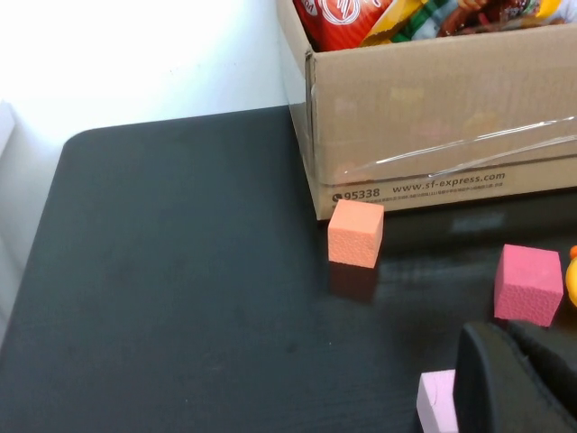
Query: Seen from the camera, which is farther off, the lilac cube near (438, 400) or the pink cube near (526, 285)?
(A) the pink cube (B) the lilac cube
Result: A
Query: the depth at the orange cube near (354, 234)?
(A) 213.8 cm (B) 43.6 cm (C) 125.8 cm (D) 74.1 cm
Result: B
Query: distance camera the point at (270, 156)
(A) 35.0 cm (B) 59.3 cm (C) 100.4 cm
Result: B
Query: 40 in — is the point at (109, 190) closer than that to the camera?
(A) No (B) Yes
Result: B
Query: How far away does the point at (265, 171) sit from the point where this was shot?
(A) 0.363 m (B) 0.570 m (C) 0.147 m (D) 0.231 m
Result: B
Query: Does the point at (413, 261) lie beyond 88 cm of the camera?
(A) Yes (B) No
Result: B
